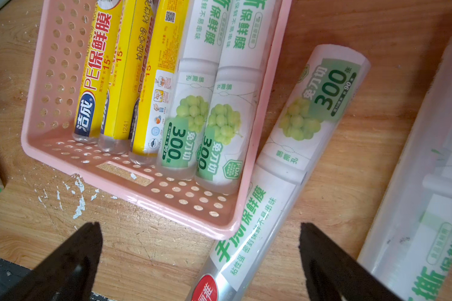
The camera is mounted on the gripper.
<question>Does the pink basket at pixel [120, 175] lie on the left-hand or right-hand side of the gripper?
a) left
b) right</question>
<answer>a</answer>
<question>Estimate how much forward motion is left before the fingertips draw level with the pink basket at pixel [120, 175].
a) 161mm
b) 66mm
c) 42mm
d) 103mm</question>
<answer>d</answer>
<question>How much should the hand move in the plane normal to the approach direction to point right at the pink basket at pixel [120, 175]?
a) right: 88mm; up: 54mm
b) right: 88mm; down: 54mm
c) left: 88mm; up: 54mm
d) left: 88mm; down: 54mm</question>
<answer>d</answer>
